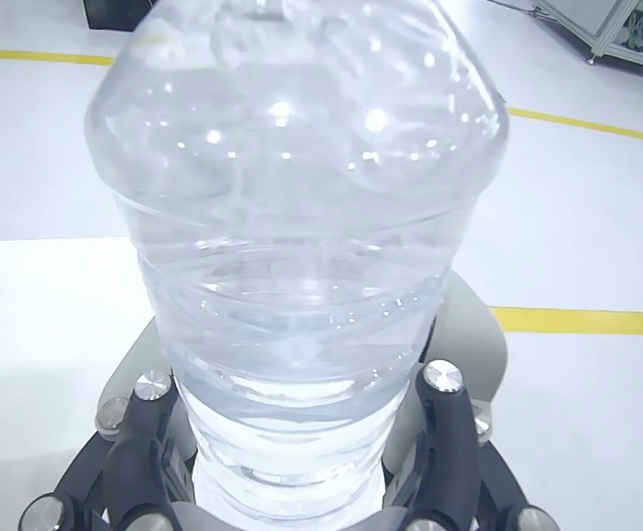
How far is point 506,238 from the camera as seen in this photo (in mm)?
1535

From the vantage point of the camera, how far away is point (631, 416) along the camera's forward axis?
1134 millimetres

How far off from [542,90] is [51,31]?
2955 mm

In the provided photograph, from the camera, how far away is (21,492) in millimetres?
263

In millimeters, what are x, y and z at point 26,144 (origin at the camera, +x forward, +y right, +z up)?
(1369, -1141, 455)

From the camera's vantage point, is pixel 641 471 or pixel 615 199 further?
pixel 615 199

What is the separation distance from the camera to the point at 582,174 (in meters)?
1.941

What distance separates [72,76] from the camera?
5.569 feet

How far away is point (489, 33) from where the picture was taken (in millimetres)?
3026

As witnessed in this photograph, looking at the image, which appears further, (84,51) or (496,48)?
(496,48)

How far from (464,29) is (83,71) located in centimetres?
275.3

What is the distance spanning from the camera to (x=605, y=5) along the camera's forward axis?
114.38 inches

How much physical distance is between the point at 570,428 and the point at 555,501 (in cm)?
21.3

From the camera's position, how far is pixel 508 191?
68.25 inches

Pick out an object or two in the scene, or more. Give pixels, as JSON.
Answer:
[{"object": "clear bottle", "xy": [298, 164]}]

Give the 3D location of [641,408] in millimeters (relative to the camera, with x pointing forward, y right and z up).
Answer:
(1159, 948, -430)

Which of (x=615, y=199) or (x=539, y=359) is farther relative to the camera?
(x=615, y=199)

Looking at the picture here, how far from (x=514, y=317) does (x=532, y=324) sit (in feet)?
0.200
